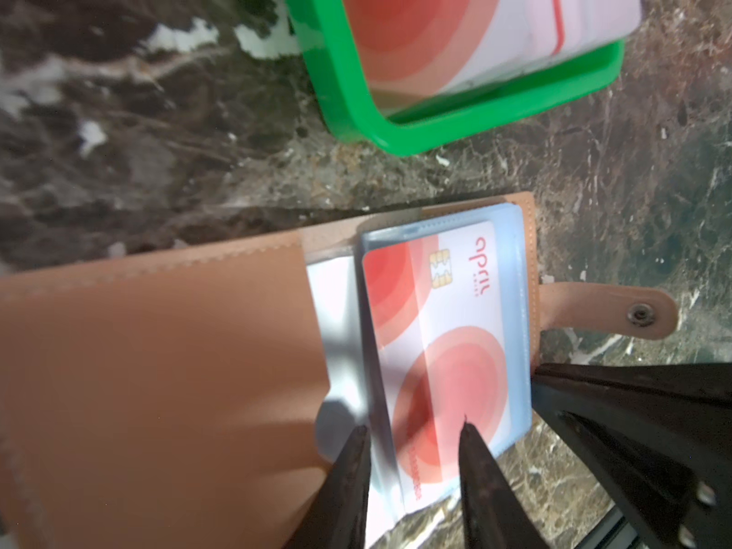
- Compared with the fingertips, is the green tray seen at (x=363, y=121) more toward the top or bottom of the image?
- Top
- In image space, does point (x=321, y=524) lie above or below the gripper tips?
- Below
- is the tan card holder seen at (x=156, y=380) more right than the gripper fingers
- Nope
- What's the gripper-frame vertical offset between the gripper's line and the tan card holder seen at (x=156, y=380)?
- Up 3.1 centimeters
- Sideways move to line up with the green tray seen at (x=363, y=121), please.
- Left 0.9 centimeters
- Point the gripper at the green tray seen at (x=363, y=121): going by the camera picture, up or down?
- Up
